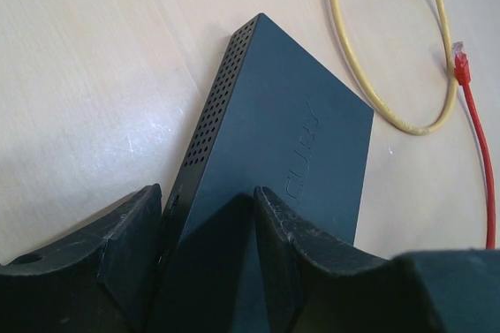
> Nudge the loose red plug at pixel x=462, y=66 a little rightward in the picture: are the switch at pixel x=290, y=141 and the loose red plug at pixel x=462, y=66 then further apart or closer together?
further apart
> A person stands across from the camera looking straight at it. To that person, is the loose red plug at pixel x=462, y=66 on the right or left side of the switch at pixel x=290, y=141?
left
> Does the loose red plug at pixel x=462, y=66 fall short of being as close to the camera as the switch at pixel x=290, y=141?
yes
